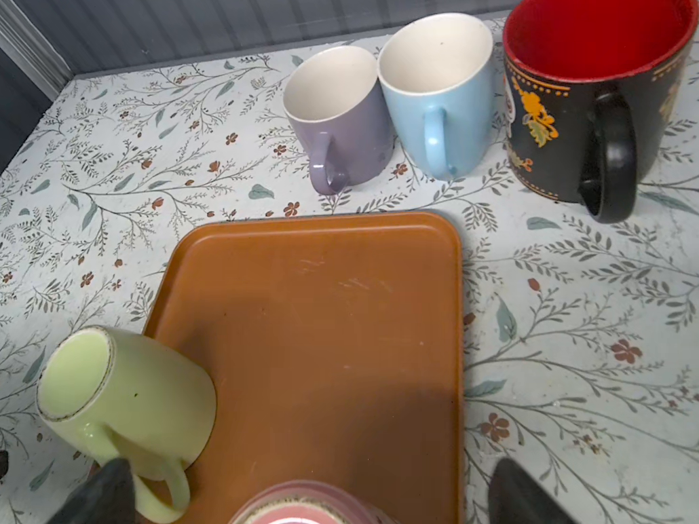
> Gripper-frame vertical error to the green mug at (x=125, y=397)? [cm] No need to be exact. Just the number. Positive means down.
+13
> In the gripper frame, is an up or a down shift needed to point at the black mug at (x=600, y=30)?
up
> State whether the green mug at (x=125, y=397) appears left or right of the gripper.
left
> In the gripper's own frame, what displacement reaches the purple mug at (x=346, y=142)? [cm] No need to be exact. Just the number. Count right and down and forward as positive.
[+3, +3, +30]
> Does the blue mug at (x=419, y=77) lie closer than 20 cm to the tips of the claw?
No.
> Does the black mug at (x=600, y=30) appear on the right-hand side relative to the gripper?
Yes.
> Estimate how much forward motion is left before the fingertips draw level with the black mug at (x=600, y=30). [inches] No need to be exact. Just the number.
11
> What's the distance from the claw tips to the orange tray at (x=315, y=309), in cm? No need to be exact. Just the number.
27
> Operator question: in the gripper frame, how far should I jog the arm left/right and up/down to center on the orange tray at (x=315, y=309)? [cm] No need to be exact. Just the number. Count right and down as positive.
[+1, +14]
